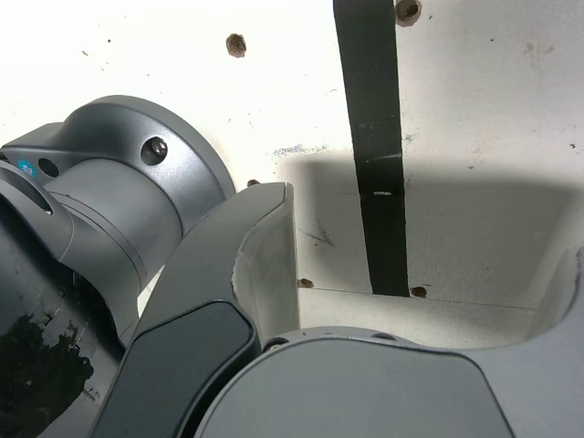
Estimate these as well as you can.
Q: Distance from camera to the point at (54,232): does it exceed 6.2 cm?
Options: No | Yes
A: Yes
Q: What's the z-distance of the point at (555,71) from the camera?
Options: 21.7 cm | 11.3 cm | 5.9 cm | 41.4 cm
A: 11.3 cm
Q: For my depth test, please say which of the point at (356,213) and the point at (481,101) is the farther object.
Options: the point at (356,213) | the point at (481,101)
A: the point at (356,213)
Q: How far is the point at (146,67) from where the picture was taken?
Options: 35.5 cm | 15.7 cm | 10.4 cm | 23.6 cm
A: 15.7 cm
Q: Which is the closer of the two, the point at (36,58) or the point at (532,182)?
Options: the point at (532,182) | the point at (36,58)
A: the point at (532,182)
